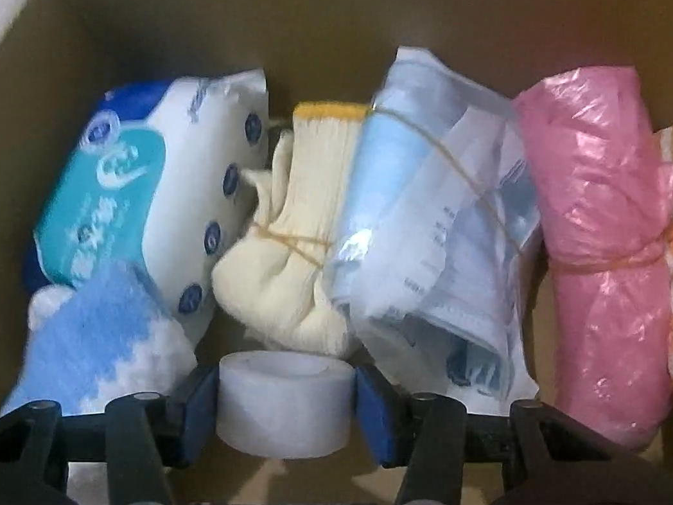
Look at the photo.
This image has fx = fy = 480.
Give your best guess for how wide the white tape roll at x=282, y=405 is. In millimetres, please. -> Roughly 35 millimetres.
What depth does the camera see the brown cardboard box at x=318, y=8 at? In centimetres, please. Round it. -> Around 15 centimetres.
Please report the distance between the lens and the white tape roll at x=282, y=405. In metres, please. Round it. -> Somewhere near 0.11 metres.
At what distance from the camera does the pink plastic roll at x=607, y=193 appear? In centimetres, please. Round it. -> It's about 11 centimetres away.
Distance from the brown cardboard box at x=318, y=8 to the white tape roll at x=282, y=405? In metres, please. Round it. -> Straight line: 0.13 metres.
